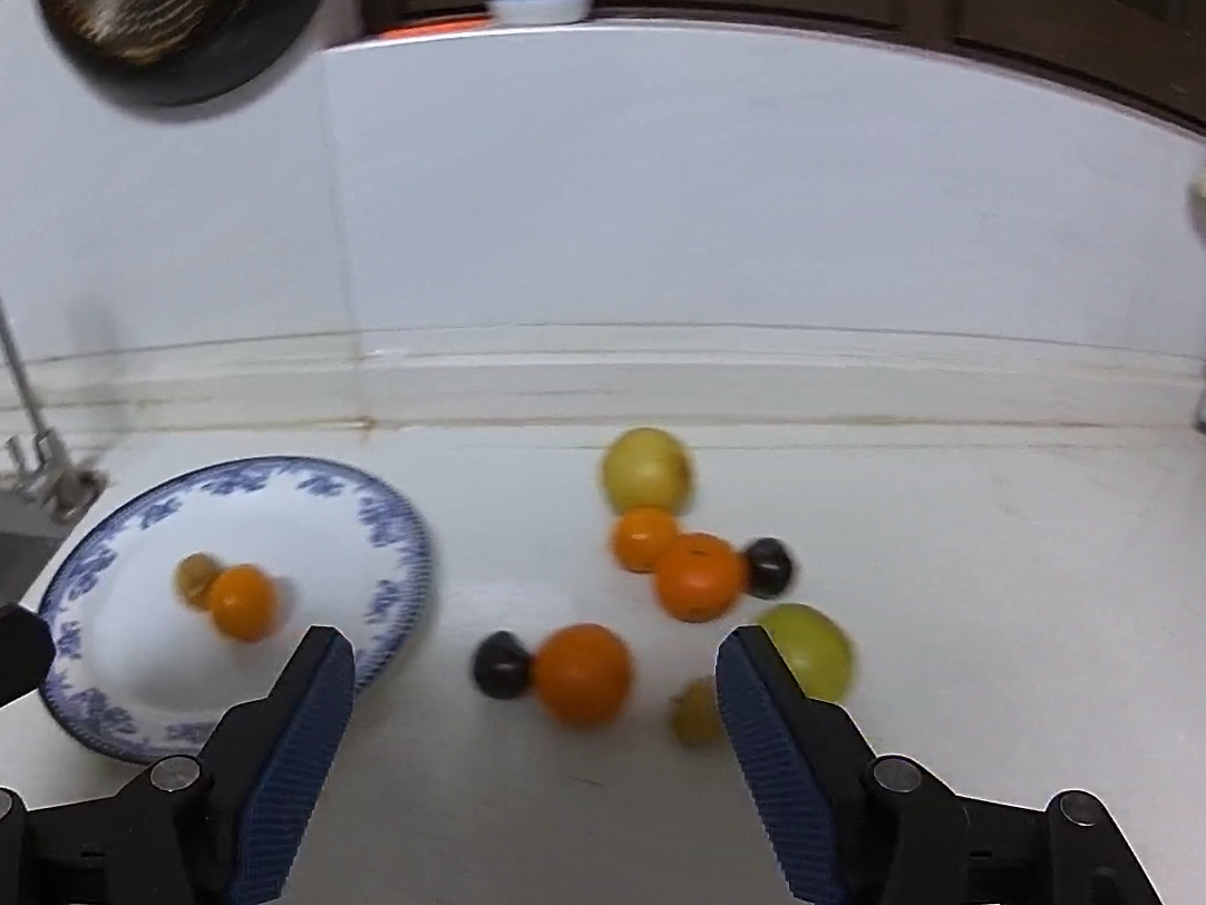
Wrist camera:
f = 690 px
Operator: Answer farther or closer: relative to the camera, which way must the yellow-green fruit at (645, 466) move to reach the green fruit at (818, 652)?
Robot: Closer.
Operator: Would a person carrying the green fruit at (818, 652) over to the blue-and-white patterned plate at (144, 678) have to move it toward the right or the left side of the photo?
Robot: Left.
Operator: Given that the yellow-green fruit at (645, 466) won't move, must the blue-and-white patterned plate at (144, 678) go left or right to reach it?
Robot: Right.
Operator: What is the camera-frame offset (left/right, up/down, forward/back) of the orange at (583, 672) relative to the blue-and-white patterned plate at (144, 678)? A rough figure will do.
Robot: 0.20 meters to the right / 0.03 meters up / 0.03 meters back.
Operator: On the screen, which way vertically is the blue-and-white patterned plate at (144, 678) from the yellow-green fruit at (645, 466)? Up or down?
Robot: Down.
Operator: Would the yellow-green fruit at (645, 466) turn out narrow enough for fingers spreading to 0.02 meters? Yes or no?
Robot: No.
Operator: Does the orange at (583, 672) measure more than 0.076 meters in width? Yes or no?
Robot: No.
